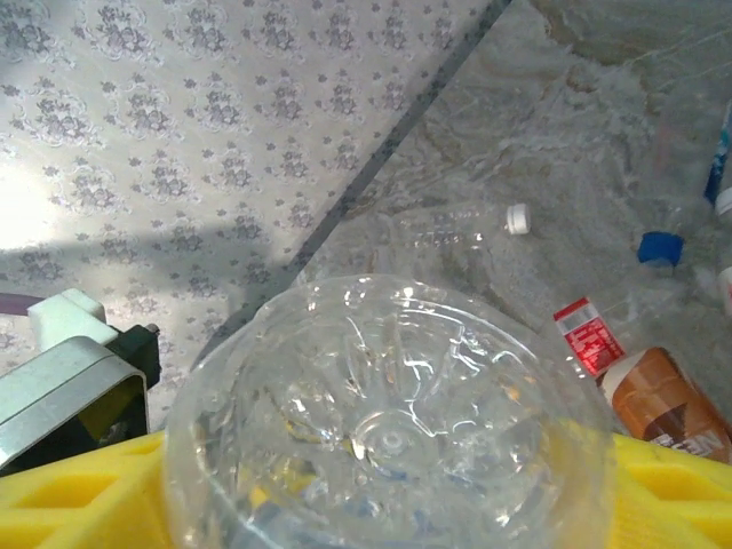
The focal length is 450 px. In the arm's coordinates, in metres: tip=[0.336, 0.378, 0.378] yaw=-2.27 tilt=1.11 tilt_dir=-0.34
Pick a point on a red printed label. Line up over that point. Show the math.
Red printed label: at (580, 323)
Going straight down, the gripper lands at: (641, 514)
Error right in the image ≈ 0.005 m, after correcting for the viewing angle (in raw pixels, the point is left of the landing spot)
Error up in the image ≈ 0.135 m
Image right, in the arm's axes = (cos(yaw), sin(yaw)) = (cos(-2.27), sin(-2.27)) = (-0.644, -0.765)
Image up, in the arm's axes = (-sin(yaw), cos(yaw)) = (0.765, -0.644)
Move = error right · image right + error up · image up = 0.005 · (-0.644, -0.765) + 0.135 · (0.765, -0.644) = (0.100, -0.091) m
Target = tip + move = (0.336, 0.378) + (0.100, -0.091) = (0.436, 0.287) m
Distance to move = √(0.100² + (-0.091)²) = 0.135 m
Lined up already (within 0.02 m)? 0.135 ≥ 0.02, so no
